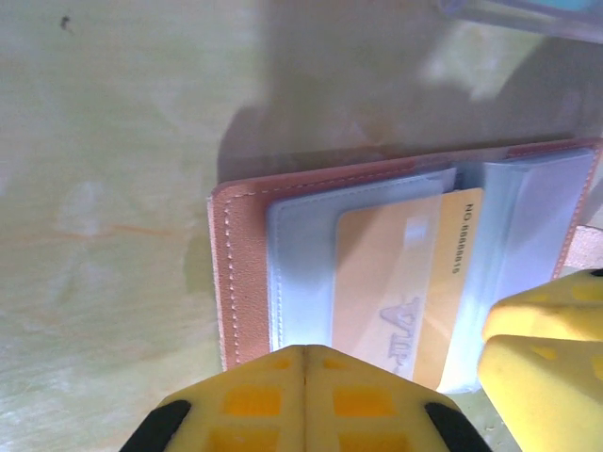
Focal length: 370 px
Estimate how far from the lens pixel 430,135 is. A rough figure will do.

11 cm

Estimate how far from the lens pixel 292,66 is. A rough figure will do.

8 cm

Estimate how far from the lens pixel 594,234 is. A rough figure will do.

18 cm

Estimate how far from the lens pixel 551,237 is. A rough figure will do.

14 cm

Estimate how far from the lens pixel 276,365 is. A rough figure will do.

8 cm

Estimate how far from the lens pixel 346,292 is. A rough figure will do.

10 cm

